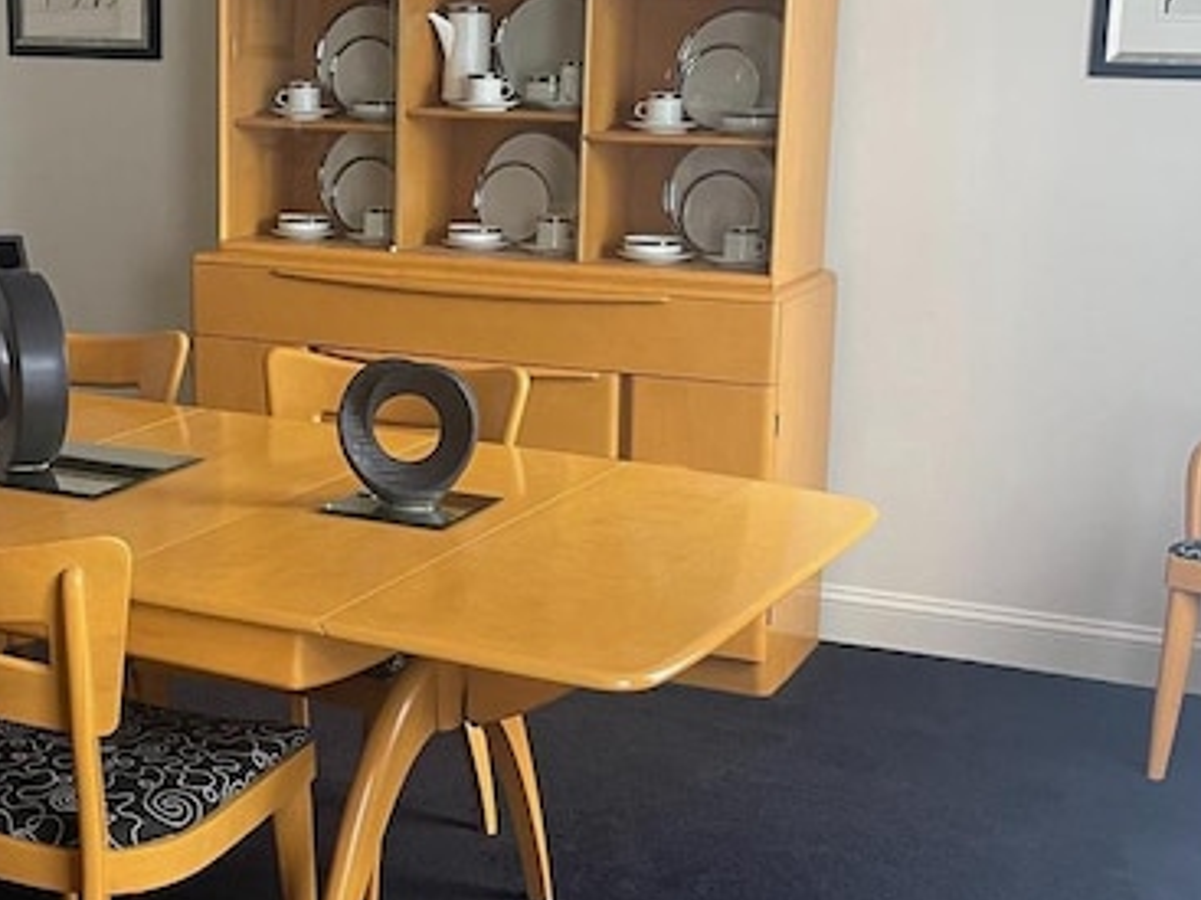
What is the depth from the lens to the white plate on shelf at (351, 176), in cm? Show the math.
Edges: (353, 130), (353, 235)
Real size parallel to the image plane ≈ 25.8 cm
Apparent size = 235 - 130 = 105 px
Focal length ≈ 2030 px
Distance from the camera = focal length * real size / apparent size = 2030 * 25.8 / 105 = 498.8 cm
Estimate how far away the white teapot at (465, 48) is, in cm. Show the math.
Edges: (448, 7), (465, 102)
Real size parallel to the image plane ≈ 22.2 cm
Apparent size = sqrt((465 - 448)^2 + (102 - 7)^2) = 97 px
Distance from the camera = focal length * real size / apparent size = 2030 * 22.2 / 97 = 464.6 cm
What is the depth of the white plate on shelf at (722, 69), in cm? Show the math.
Edges: (731, 9), (731, 130)
Real size parallel to the image plane ≈ 27.1 cm
Apparent size = 130 - 9 = 121 px
Distance from the camera = focal length * real size / apparent size = 2030 * 27.1 / 121 = 454.7 cm
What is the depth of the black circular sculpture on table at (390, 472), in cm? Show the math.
Edges: (407, 358), (407, 523)
Real size parallel to the image plane ≈ 22.8 cm
Apparent size = 523 - 358 = 165 px
Distance from the camera = focal length * real size / apparent size = 2030 * 22.8 / 165 = 280.5 cm
